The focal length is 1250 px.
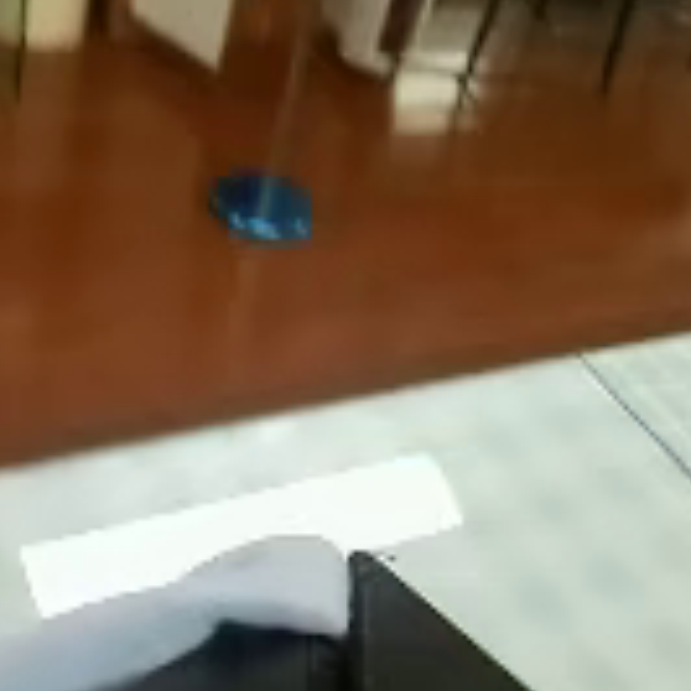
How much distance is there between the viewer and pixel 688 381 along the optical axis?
1256 mm

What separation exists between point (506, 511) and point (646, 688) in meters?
0.186

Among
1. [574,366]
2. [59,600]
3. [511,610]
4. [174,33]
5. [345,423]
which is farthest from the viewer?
[174,33]

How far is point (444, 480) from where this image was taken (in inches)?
40.83

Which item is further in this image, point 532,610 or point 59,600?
point 532,610

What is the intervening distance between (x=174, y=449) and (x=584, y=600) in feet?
1.127

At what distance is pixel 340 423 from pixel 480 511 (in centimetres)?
14.0

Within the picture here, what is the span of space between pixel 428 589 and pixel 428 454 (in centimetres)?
15.2

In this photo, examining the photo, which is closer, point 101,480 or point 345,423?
point 101,480

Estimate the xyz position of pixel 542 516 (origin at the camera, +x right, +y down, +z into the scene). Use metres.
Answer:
(0.165, 0.143, 1.036)

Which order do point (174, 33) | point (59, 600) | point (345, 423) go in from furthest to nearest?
point (174, 33)
point (345, 423)
point (59, 600)

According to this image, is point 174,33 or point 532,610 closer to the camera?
point 532,610

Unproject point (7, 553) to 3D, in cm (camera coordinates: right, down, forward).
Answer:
(-23.4, 14.4, 86.0)

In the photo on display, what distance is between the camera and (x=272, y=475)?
38.81 inches

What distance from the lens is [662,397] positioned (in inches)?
48.13

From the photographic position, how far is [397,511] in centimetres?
99.3

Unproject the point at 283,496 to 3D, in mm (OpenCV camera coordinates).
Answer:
(-49, 118, 972)

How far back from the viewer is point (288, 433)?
3.375 ft

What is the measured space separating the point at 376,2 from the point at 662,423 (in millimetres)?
2182

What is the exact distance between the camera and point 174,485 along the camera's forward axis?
0.951 m

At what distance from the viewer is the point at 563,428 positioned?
113.7 cm

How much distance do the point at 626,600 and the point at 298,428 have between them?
299mm

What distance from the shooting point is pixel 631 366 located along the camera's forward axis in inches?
49.18
